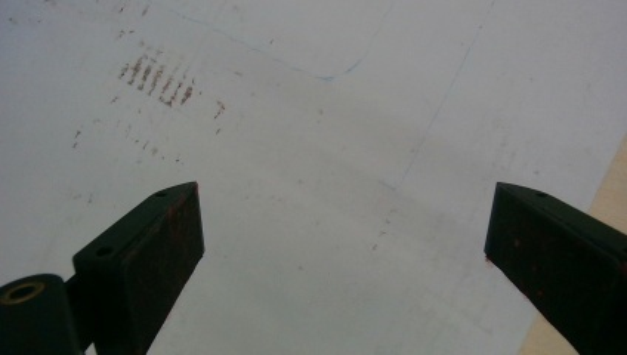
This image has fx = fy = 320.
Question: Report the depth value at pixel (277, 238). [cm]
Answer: 26.0

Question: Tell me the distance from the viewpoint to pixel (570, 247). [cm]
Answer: 6.9

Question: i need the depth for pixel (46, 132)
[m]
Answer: 0.302

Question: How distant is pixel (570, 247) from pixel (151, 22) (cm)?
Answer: 35.9

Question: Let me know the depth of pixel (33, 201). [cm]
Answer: 29.2

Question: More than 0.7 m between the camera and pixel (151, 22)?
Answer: no

